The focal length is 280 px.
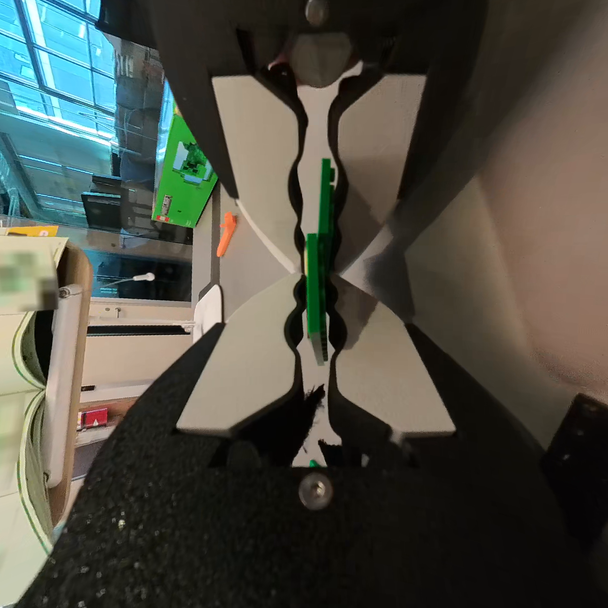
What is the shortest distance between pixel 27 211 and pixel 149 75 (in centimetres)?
300.9

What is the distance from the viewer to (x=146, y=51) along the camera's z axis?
3.164 m

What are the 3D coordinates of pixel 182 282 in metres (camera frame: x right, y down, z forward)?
(-1.675, -0.304, 3.924)

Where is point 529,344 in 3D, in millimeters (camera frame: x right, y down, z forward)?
(74, 13, 88)

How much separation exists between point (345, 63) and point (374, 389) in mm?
113

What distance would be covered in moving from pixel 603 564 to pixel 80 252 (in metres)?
0.476

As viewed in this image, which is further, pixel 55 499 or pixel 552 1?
pixel 55 499

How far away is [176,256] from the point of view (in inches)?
145.66

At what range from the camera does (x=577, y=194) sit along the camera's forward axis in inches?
3.14

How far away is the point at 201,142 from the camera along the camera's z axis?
0.098 m

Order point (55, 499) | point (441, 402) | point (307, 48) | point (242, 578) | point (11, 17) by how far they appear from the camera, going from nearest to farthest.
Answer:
point (242, 578)
point (441, 402)
point (307, 48)
point (55, 499)
point (11, 17)

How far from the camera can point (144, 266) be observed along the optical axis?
3717mm

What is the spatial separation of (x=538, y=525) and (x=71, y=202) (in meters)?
6.112

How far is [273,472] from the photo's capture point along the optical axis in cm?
5.3

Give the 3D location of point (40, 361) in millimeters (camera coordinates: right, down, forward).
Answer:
(-295, 64, 325)

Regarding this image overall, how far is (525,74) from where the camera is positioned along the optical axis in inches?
3.61

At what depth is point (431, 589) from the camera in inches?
1.57

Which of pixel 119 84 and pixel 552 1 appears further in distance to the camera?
pixel 119 84

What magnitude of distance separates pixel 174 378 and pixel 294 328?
0.042 m

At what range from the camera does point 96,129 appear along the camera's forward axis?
4677mm

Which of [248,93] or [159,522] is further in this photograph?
[248,93]

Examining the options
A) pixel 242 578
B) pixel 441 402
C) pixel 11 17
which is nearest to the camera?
pixel 242 578

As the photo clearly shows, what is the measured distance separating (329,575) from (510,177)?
121 mm
